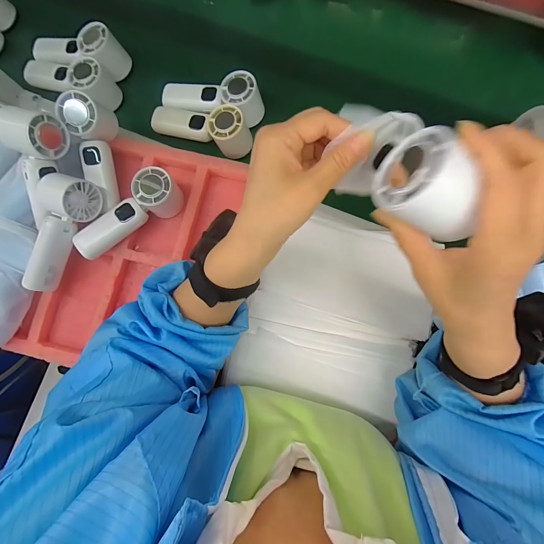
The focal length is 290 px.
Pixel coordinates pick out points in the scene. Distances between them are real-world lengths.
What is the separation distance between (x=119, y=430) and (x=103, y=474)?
0.126 feet

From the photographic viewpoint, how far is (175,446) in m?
0.20

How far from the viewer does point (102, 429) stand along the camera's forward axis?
0.671ft

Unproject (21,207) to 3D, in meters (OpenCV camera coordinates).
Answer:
(-0.334, -0.086, 0.390)

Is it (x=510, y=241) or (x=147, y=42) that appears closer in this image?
(x=510, y=241)

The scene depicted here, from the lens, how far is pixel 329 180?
0.693 feet

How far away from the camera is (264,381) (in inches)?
15.47

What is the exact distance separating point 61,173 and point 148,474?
39.6cm

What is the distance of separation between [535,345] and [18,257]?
577 millimetres

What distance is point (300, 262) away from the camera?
16.03 inches

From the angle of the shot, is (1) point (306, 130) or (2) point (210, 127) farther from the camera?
(2) point (210, 127)

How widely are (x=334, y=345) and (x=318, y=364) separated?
0.113 ft

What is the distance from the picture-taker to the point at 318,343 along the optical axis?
404 mm

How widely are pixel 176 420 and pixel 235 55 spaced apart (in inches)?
22.98

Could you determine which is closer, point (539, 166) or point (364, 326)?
point (539, 166)

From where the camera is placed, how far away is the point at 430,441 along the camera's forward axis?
10.90 inches

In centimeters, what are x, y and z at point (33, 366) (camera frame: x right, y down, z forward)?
(-59.7, 23.7, 73.3)

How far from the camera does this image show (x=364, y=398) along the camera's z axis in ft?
1.26

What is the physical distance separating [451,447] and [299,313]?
216 mm

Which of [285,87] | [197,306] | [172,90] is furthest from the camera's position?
[285,87]

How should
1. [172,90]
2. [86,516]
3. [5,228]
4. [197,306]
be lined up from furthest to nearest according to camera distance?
[172,90] > [5,228] > [197,306] > [86,516]

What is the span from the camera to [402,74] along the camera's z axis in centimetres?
47.0

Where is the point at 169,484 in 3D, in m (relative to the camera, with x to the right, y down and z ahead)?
(-0.060, 0.124, 0.171)
